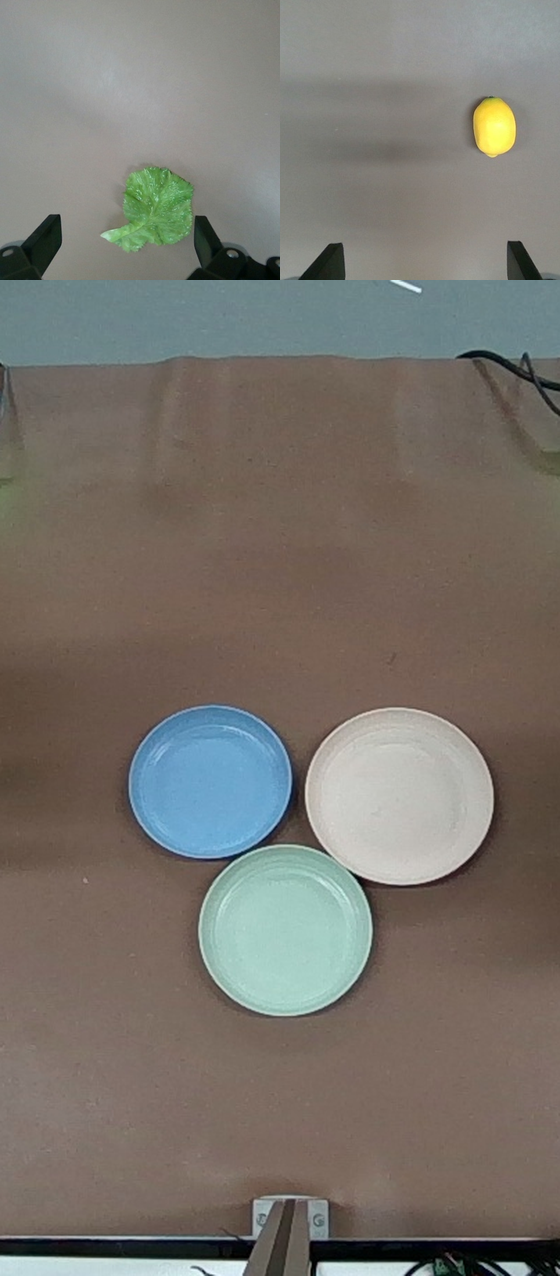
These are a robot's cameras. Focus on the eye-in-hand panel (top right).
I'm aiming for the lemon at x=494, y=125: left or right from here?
The side of the gripper that the lemon at x=494, y=125 is on is the right.
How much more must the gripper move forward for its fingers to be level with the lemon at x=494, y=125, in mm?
For the fingertips to be even with the lemon at x=494, y=125, the arm must advance 228 mm.
